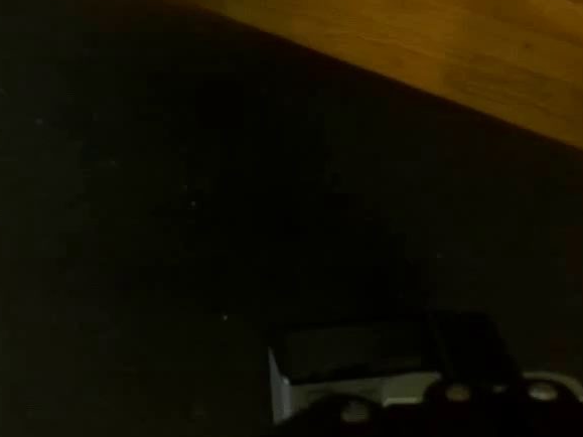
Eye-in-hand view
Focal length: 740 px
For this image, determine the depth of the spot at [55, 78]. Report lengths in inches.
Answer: 7
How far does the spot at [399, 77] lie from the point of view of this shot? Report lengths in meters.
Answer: 1.14
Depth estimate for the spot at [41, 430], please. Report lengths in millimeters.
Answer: 189
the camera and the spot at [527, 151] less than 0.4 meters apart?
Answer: yes
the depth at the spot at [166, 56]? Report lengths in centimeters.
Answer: 18
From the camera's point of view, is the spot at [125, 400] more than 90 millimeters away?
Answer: yes
